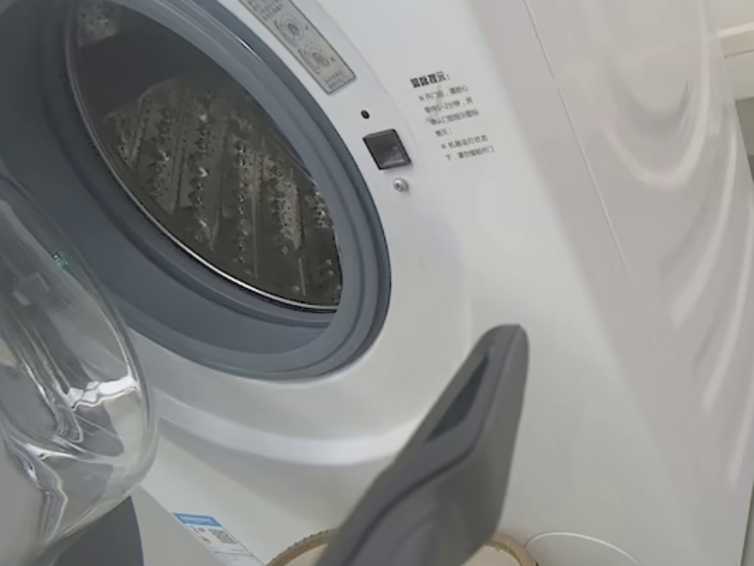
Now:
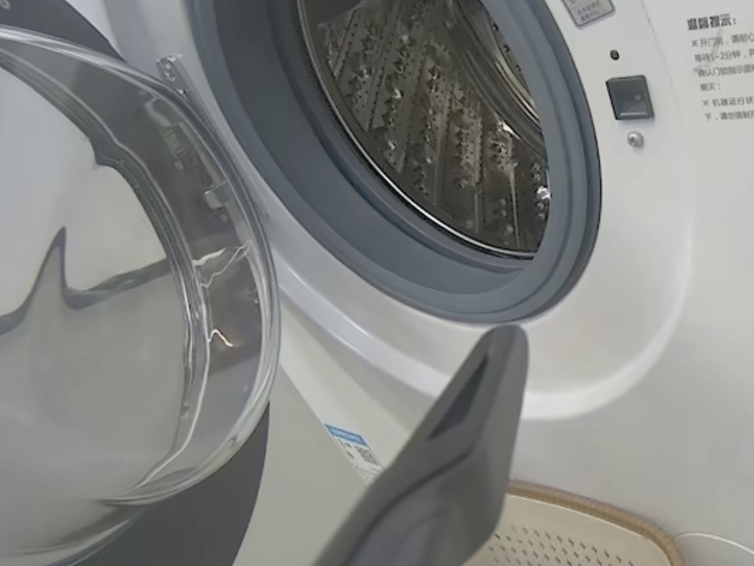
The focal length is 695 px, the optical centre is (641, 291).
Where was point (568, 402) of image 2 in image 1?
[401, 437]
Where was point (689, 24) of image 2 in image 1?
[413, 83]
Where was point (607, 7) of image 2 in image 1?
[349, 75]
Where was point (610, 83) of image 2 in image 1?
[367, 139]
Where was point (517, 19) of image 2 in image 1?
[273, 93]
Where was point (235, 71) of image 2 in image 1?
[16, 172]
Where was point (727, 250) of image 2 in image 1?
[496, 268]
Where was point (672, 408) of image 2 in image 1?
hidden
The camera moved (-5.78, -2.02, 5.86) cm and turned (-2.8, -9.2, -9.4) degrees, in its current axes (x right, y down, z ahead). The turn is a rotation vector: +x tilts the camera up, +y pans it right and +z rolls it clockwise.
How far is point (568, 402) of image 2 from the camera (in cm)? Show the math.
In image 1: (401, 437)
Lens distortion: small
Corrected for the turn = (401, 437) rotated by (2.8, 9.2, 9.4) degrees = (505, 366)
Parallax in x = 505 − 568 = -63 px
Pixels from centre = 505 − 641 = -136 px
Depth = (focal length × move right − pixels from centre × move ahead) ÷ parallax = (695 × (-5.78) − (-136) × 5.86) ÷ (-63) = (-4017.1 − (-796.96)) ÷ (-63) = -3220.14 ÷ (-63) = 51.1 cm
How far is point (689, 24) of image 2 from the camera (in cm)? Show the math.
In image 1: (413, 83)
Lens distortion: small
Corrected for the turn = (413, 83) rotated by (2.8, 9.2, 9.4) degrees = (567, 28)
Parallax in x = 567 − 689 = -122 px
Pixels from centre = 567 − 641 = -74 px
Depth = (focal length × move right − pixels from centre × move ahead) ÷ parallax = (695 × (-5.78) − (-74) × 5.86) ÷ (-122) = (-4017.1 − (-433.64)) ÷ (-122) = -3583.46 ÷ (-122) = 29.4 cm
